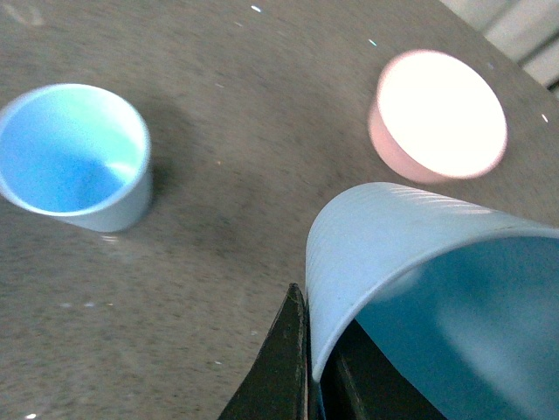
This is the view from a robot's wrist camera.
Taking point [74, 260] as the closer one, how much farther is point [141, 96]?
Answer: 0.046 meters
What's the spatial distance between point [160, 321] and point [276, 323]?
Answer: 0.187 meters
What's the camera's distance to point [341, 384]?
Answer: 0.067 meters
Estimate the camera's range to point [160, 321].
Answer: 0.241 meters
